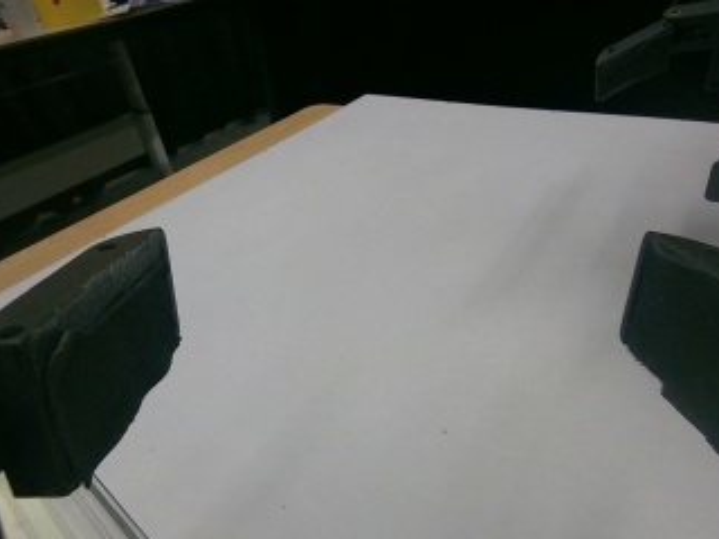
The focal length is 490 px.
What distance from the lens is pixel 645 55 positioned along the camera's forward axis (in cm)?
24.8

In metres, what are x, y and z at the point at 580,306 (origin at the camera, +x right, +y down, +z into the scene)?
(0.130, 0.022, 0.284)

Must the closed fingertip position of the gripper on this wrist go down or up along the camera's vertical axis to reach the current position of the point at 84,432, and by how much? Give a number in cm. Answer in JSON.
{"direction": "down", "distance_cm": 2.7}

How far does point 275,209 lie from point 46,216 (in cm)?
189.4

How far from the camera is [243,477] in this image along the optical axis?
0.221 metres

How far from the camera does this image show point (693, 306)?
76 mm

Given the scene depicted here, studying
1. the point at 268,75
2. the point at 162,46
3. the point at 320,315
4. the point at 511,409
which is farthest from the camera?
the point at 162,46

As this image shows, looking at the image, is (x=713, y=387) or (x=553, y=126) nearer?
(x=713, y=387)

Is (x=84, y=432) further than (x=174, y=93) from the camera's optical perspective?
No

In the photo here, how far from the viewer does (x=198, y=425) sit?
24.8 centimetres

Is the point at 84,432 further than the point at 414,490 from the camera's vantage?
No

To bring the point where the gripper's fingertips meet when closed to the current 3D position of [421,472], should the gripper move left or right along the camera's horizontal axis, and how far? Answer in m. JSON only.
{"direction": "right", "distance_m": 0.021}

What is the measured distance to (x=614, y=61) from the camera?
24.9 cm

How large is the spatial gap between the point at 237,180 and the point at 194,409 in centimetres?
28.6

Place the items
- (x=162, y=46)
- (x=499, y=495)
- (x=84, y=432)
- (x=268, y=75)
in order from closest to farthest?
(x=84, y=432)
(x=499, y=495)
(x=268, y=75)
(x=162, y=46)

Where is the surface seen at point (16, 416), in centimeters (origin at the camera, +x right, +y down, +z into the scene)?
(-4.3, 1.8, 6.1)

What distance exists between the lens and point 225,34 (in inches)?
92.20

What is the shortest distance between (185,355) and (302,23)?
1.253m

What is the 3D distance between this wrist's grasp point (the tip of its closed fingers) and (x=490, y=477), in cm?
14.5

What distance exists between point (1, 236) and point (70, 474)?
6.993 ft

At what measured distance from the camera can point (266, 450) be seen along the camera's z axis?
231 millimetres

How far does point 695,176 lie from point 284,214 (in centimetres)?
34.1

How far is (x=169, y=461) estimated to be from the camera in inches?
9.15

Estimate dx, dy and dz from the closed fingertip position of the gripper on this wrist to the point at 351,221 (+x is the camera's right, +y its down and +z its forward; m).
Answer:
(-0.012, -0.035, 0.288)

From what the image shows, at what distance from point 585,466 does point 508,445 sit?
1.25 inches

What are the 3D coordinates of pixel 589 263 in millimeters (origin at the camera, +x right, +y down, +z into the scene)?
(150, -4, 316)

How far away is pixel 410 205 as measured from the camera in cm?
40.5
